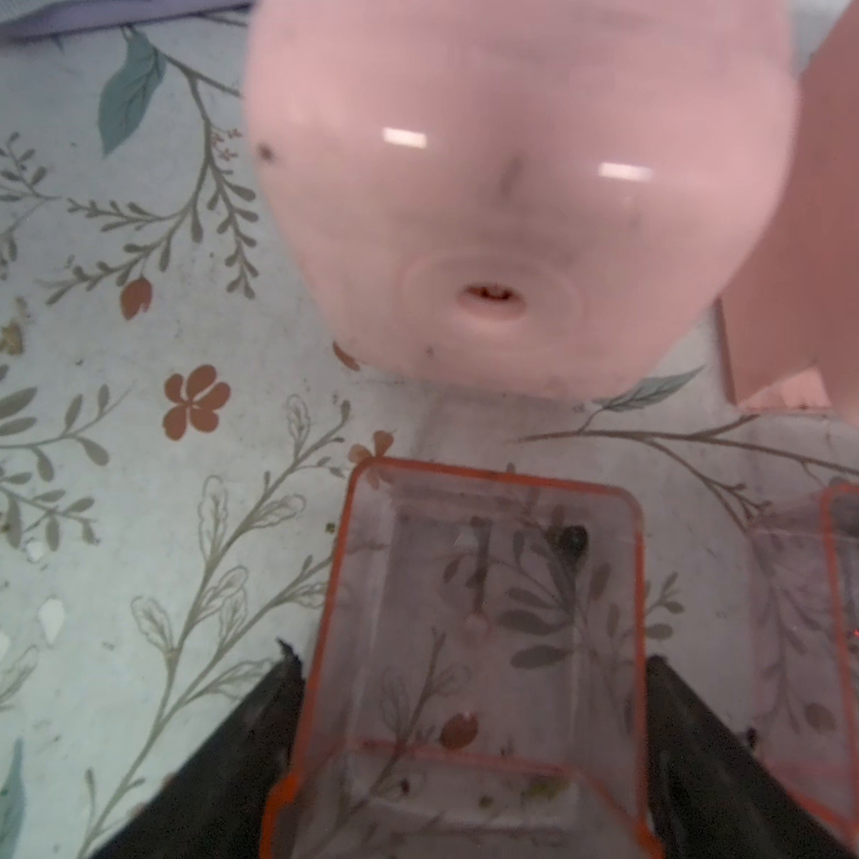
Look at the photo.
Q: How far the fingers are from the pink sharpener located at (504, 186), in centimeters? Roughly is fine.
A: 9 centimeters
